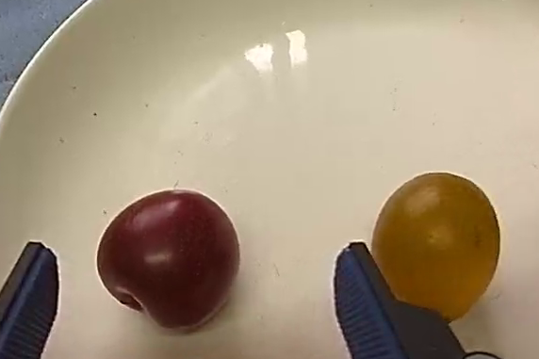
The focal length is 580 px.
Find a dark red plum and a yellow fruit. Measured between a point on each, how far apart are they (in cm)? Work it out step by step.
Dark red plum: at (168, 272), depth ~ 14.7 cm
Yellow fruit: at (436, 244), depth ~ 13.6 cm
Difference in the image plane ~ 6.9 cm
Depth difference = 14.7 - 13.6 = 1.1 cm
Total distance = sqrt(difference in the image plane**2 + depth difference**2) = sqrt(6.9**2 + 1.1**2) = 7.0 cm
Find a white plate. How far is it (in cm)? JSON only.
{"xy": [392, 21], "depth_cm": 22.7}
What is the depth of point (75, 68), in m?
0.213
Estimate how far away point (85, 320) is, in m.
0.167
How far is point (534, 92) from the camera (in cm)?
19.7
